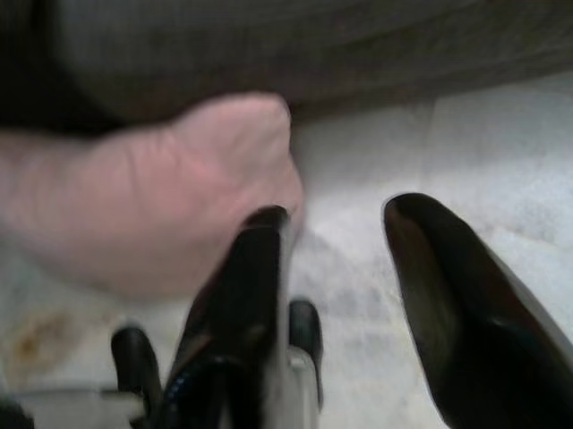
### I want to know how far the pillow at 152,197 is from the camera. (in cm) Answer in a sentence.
The distance between the lens and the pillow at 152,197 is 40.7cm.

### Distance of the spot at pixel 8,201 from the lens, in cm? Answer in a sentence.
The camera sees the spot at pixel 8,201 at a depth of 39.4cm.

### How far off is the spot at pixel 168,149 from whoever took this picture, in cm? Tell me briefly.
The depth of the spot at pixel 168,149 is 39.5cm.

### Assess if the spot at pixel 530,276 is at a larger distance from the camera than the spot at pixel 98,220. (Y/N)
Y.

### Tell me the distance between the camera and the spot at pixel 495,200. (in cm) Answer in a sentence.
Along the camera's viewing axis, the spot at pixel 495,200 is 64.6cm out.

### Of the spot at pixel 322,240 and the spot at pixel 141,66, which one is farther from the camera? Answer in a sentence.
As for the spot at pixel 141,66 and the spot at pixel 322,240, the farther away is the spot at pixel 322,240.

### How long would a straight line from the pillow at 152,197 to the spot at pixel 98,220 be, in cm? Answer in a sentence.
The segment joining the pillow at 152,197 and the spot at pixel 98,220 has a length of 6.9cm.

